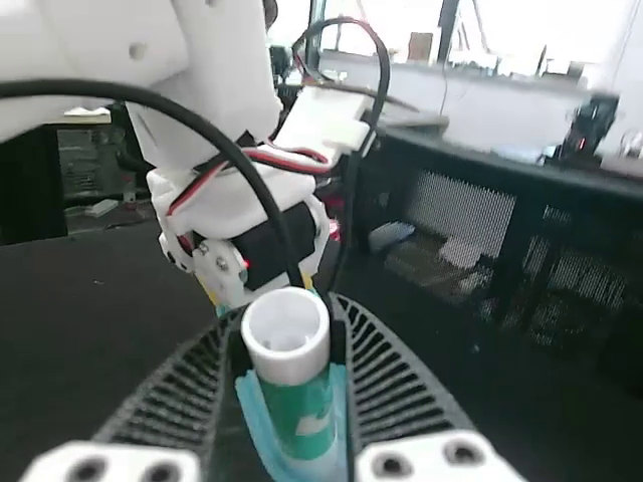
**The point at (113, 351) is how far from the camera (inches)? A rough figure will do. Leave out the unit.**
15

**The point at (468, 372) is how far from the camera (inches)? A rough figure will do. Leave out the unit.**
15

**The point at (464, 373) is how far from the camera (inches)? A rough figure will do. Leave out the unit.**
15

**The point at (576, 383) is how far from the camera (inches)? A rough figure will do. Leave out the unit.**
15

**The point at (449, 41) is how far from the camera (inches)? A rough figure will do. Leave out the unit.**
107

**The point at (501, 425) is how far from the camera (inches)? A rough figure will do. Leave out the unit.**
14

